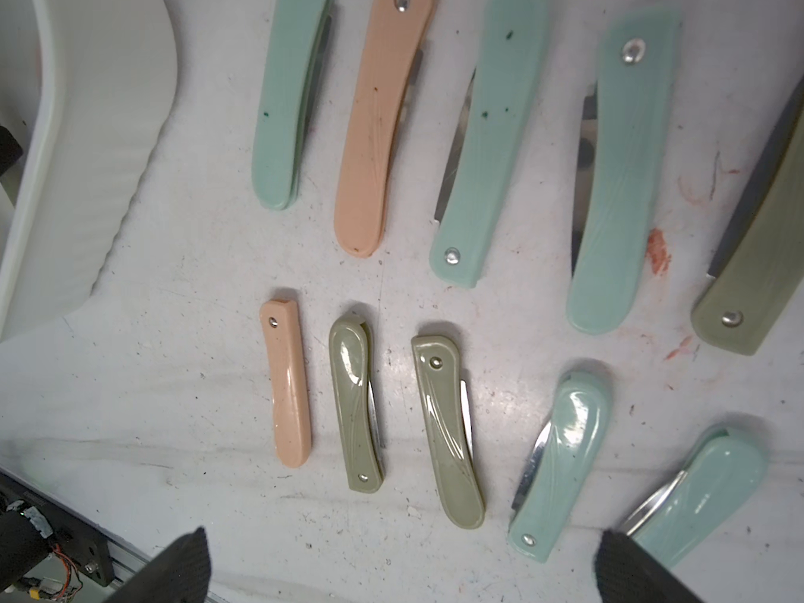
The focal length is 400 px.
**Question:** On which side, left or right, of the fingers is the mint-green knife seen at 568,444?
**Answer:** Right.

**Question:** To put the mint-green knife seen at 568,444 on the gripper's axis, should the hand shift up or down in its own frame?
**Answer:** Down.

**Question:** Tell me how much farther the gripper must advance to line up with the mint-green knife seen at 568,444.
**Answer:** 70 millimeters.

